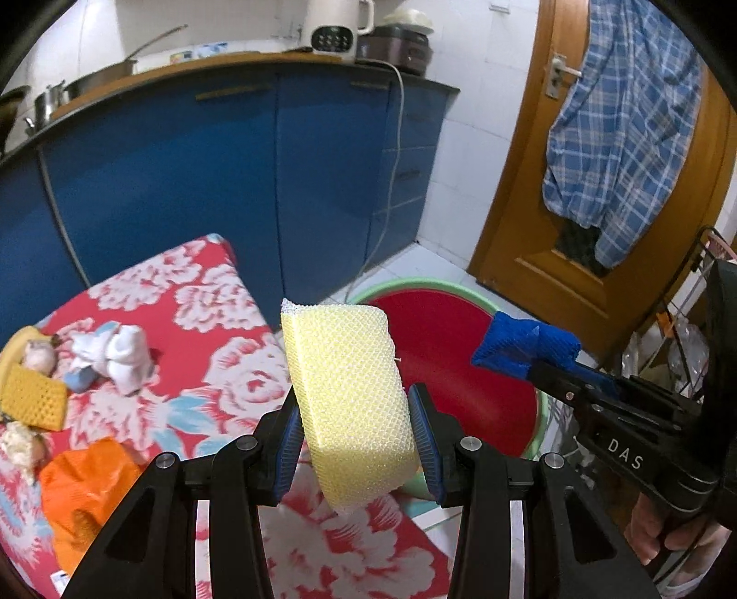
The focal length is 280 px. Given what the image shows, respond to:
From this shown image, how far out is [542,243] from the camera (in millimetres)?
898

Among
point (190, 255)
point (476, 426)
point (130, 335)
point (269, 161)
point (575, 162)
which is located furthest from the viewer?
point (575, 162)

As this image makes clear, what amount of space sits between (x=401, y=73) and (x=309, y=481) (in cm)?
91.7

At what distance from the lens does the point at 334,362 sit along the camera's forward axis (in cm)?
11.1

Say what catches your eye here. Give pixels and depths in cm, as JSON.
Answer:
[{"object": "yellow sponge", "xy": [350, 396], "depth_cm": 10.6}]

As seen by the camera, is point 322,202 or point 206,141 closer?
point 206,141

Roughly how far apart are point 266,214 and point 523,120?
91.2 centimetres

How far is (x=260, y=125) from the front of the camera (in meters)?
0.456

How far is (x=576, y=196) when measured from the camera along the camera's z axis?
0.687 m

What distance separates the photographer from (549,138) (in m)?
0.638

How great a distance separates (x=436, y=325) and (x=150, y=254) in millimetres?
531

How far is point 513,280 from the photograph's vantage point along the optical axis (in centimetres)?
106.4

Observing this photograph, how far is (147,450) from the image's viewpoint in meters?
0.152

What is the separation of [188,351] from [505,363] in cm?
25.6

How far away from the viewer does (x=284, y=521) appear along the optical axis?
14.1 cm

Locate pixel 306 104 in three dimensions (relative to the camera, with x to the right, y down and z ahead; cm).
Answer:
(-12.5, -46.6, 49.5)

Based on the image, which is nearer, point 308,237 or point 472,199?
point 308,237

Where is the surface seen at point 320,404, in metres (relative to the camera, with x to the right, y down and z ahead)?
(-0.016, 0.033, 0.101)
